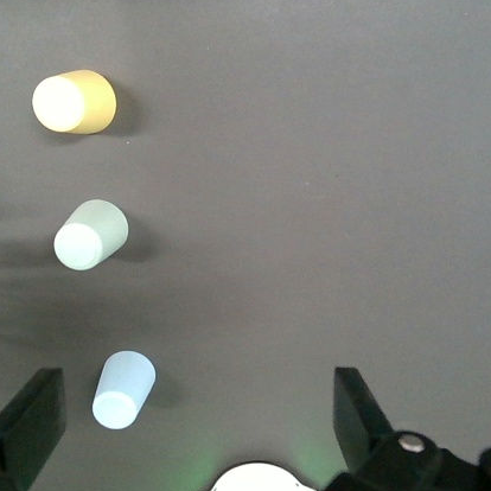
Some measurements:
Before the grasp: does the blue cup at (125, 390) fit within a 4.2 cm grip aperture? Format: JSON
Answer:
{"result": false}
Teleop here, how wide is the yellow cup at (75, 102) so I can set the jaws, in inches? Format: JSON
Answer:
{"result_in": 2.7}
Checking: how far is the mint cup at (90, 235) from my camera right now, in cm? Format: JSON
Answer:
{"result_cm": 51.5}
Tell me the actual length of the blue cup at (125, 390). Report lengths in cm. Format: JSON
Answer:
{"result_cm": 10.9}
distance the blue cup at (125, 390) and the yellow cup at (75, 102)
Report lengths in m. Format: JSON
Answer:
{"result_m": 0.356}
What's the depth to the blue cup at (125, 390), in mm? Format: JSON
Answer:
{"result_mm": 582}
